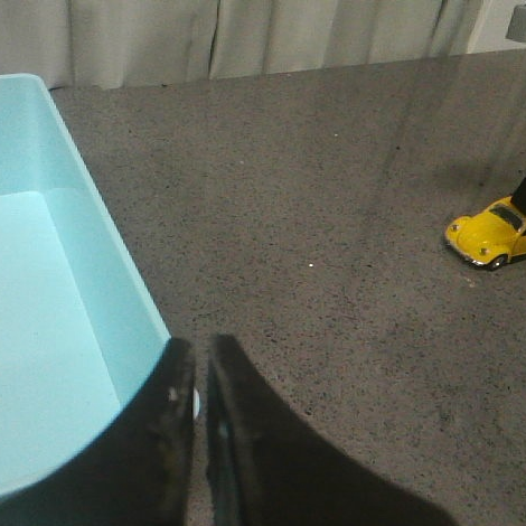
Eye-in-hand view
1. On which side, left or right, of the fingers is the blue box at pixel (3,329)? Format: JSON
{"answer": "left"}
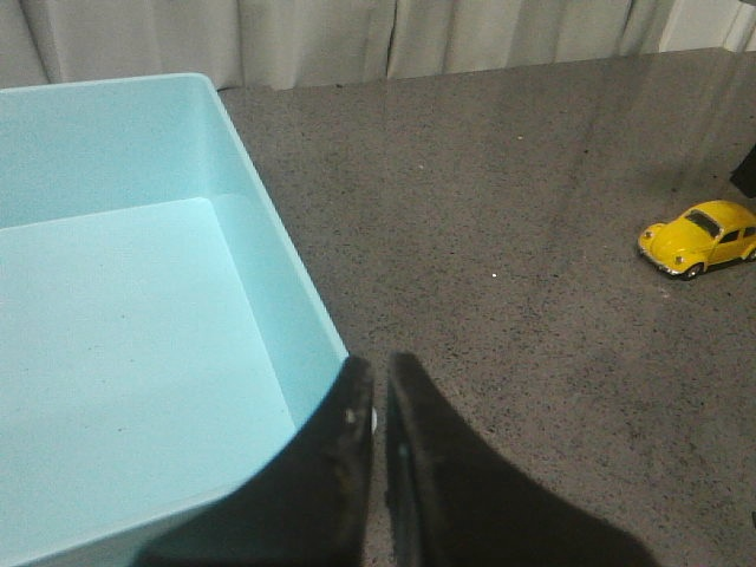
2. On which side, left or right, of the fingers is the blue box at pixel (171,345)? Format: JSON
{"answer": "left"}
